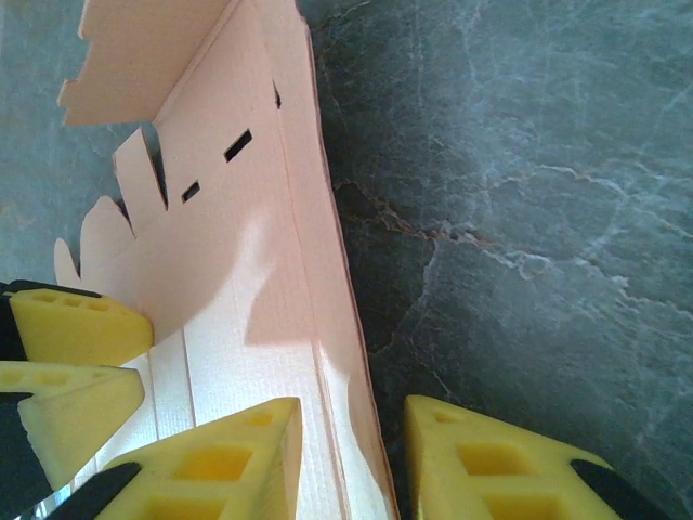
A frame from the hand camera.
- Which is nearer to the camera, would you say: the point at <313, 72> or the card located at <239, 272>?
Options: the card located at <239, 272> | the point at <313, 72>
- the point at <313, 72>
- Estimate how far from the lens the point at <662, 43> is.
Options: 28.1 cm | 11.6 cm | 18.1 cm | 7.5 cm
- 7.5 cm
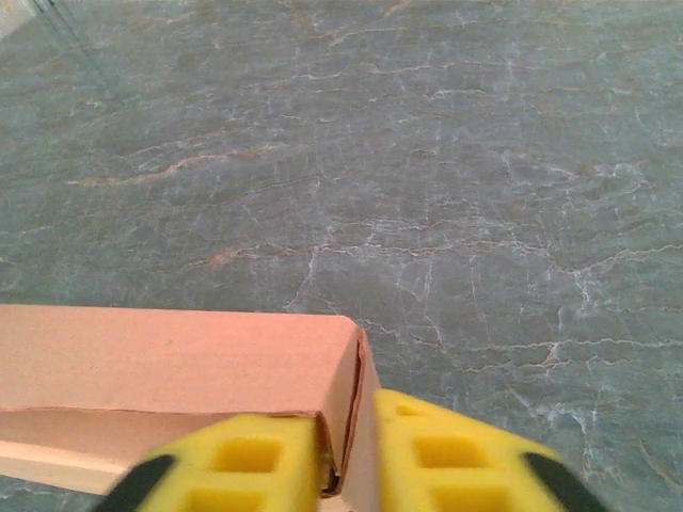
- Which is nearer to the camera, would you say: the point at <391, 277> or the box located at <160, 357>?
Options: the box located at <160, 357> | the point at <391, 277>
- the box located at <160, 357>
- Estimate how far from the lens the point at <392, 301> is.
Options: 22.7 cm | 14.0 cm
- 22.7 cm
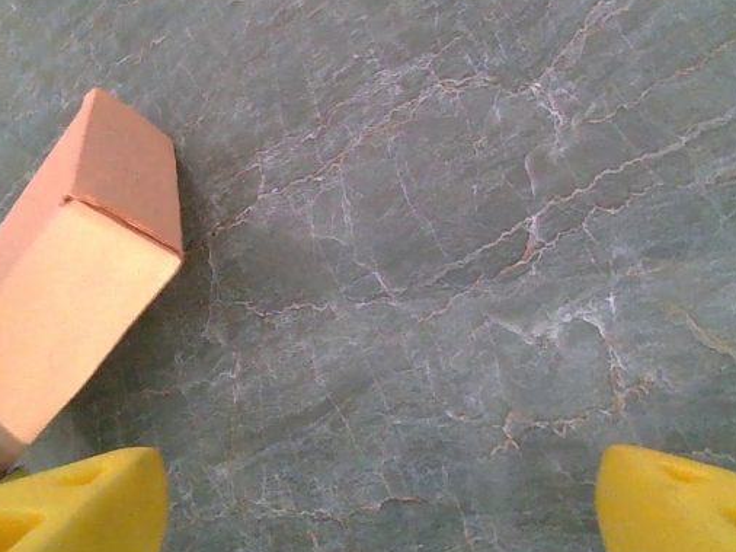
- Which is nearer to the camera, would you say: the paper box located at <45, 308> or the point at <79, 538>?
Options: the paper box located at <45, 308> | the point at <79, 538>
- the point at <79, 538>
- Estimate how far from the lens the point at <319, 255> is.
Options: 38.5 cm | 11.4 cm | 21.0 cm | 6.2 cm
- 21.0 cm
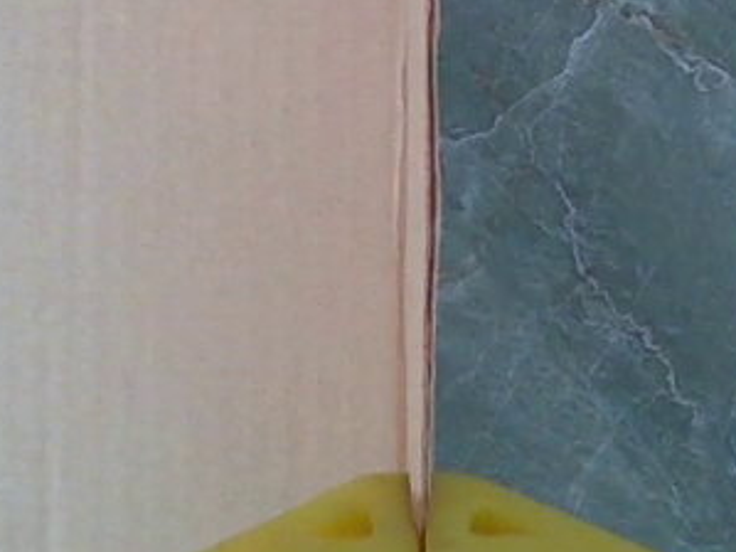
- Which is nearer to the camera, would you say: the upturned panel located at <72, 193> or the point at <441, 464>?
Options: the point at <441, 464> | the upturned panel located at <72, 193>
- the upturned panel located at <72, 193>
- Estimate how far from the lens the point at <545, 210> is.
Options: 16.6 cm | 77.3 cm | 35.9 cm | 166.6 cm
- 16.6 cm
